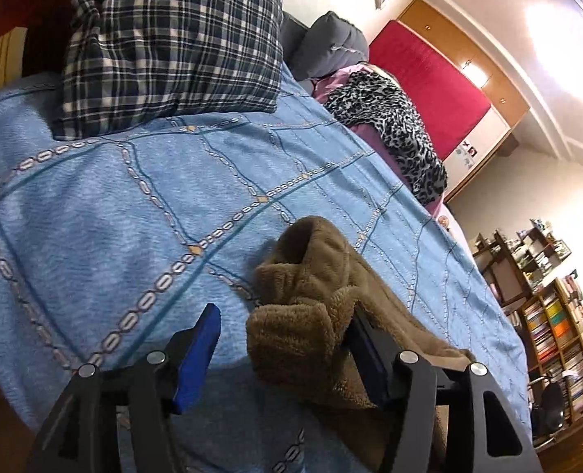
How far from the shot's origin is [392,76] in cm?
167.2

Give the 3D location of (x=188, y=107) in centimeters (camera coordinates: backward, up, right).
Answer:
(-27.4, 16.7, -13.0)

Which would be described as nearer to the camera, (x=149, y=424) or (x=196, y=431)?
(x=149, y=424)

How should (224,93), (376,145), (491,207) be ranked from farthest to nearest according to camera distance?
1. (491,207)
2. (376,145)
3. (224,93)

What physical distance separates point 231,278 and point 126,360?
98mm

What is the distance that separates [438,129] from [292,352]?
145.77 inches

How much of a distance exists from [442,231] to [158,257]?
75.3 centimetres

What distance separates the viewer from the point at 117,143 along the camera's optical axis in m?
0.162

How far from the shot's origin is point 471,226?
386.7cm

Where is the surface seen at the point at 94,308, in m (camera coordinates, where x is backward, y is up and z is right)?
(-0.096, -0.037, -0.101)

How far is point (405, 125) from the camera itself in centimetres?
100.1

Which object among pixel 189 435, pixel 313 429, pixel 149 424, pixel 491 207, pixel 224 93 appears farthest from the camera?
pixel 491 207

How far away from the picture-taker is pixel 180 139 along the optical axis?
231mm

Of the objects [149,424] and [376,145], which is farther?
[376,145]

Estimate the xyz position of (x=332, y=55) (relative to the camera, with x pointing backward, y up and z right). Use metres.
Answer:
(-1.050, 0.942, 0.220)

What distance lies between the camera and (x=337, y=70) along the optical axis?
1409mm

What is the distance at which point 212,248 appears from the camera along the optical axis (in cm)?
19.6

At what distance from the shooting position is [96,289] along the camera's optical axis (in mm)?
102

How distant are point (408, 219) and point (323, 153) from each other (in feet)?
0.935

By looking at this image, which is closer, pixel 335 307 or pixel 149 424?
pixel 149 424

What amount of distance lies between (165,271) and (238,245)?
91 mm

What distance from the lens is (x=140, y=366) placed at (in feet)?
0.206

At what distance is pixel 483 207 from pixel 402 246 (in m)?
4.879
